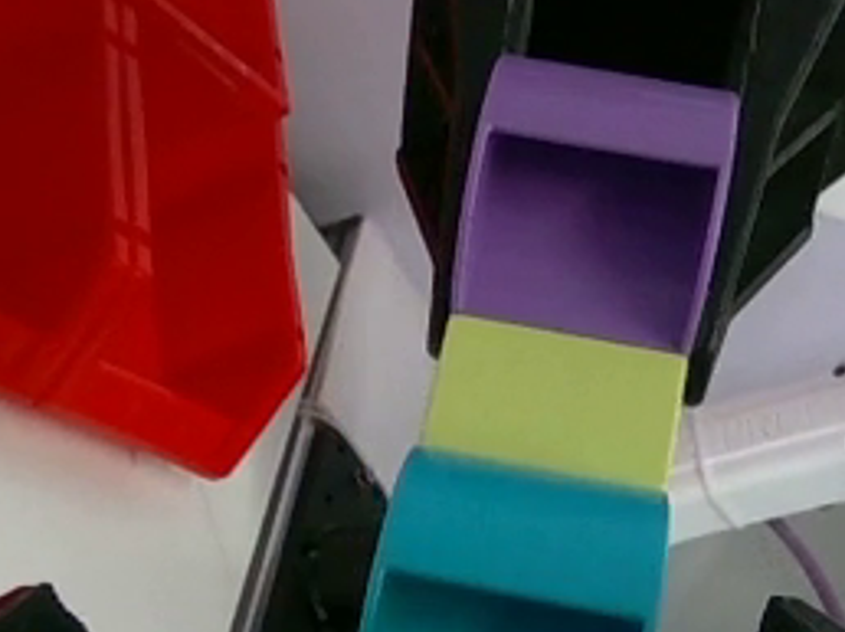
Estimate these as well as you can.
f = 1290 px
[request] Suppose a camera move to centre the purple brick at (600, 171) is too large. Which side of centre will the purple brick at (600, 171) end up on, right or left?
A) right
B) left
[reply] B)
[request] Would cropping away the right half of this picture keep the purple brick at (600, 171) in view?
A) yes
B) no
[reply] B)
